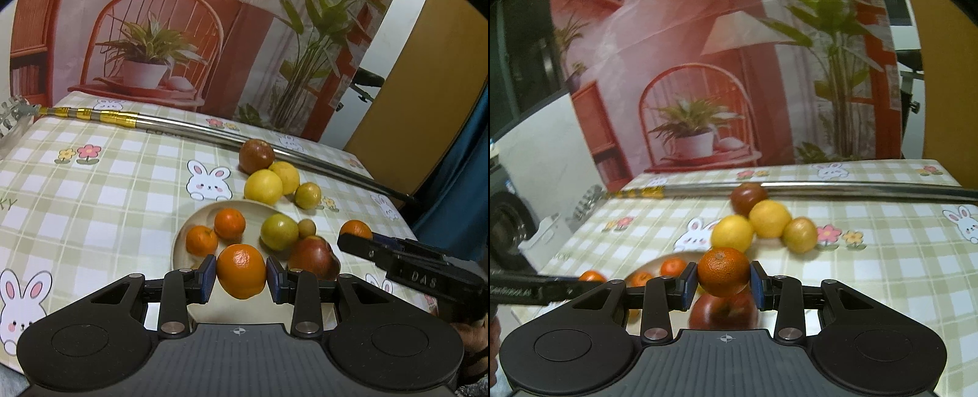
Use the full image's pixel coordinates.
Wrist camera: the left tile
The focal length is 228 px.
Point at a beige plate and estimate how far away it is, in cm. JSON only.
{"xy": [195, 214], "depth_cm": 25.7}
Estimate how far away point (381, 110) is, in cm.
61.1
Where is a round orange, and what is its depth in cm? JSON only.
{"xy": [241, 270], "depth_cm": 13.5}
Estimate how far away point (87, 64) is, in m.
0.47
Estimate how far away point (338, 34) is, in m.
0.56
